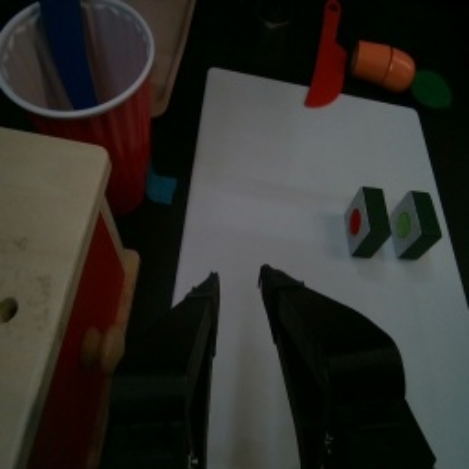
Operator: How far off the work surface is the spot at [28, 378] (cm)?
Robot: 9.7 cm
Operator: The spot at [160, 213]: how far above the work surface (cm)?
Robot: 0.0 cm
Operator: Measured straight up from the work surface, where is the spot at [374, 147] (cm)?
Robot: 0.0 cm
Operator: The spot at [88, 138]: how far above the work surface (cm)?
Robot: 8.3 cm
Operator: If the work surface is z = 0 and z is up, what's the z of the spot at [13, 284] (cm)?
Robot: 9.8 cm
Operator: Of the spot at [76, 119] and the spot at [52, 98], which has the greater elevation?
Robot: the spot at [76, 119]
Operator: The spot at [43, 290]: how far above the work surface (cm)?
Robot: 9.8 cm
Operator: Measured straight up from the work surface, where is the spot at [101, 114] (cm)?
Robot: 9.5 cm
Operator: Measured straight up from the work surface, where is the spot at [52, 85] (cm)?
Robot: 6.7 cm
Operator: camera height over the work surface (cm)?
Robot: 22.1 cm
